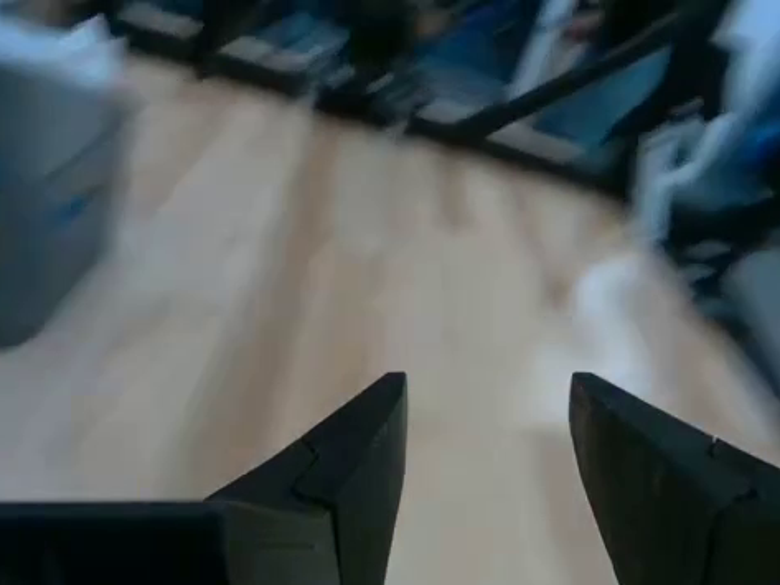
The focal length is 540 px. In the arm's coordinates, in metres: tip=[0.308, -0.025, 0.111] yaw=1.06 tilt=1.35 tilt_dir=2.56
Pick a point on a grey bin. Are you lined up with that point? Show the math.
Grey bin: at (5, 116)
Where the gripper would land if it went straight down: below the picture
Gap right in the picture ≈ -0.226 m
Gap up in the picture ≈ 0.195 m
Picture right, in the arm's axes = (cos(yaw), sin(yaw)) = (cos(1.06), sin(1.06)) = (0.489, 0.872)
Picture up, in the arm's axes = (-sin(yaw), cos(yaw)) = (-0.872, 0.489)
Move = gap right * picture right + gap up * picture up = -0.226 * (0.489, 0.872) + 0.195 * (-0.872, 0.489) = (-0.281, -0.102) m
Goal = tip + move = (0.308, -0.025) + (-0.281, -0.102) = (0.027, -0.127) m
Length of the move = sqrt((-0.281)^2 + (-0.102)^2) = 0.299 m
Lined up (within 0.02 m)? 0.299 >= 0.02, so no
